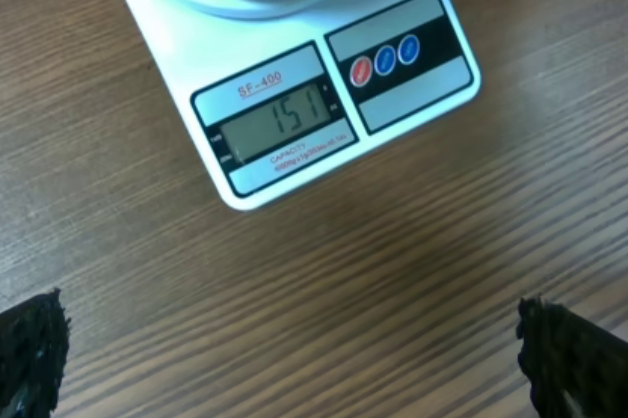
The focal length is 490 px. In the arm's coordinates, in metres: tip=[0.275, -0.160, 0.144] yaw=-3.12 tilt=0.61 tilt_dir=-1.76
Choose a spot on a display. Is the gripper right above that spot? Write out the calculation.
Display: at (277, 129)
Spot straight below the gripper: (258, 260)
Offset right in the image ≈ 0.006 m
Offset up in the image ≈ 0.065 m
Image right, in the arm's axes = (cos(yaw), sin(yaw)) = (cos(-3.12), sin(-3.12)) = (-1.000, -0.022)
Image up, in the arm's axes = (-sin(yaw), cos(yaw)) = (0.022, -1.000)
Move = offset right × image right + offset up × image up = 0.006 × (-1.000, -0.022) + 0.065 × (0.022, -1.000) = (-0.005, -0.065) m
New position = tip + move = (0.275, -0.160) + (-0.005, -0.065) = (0.270, -0.225) m
Distance to move = √((-0.005)² + (-0.065)²) = 0.065 m
Lined up (within 0.02 m)? 0.065 ≥ 0.02, so no
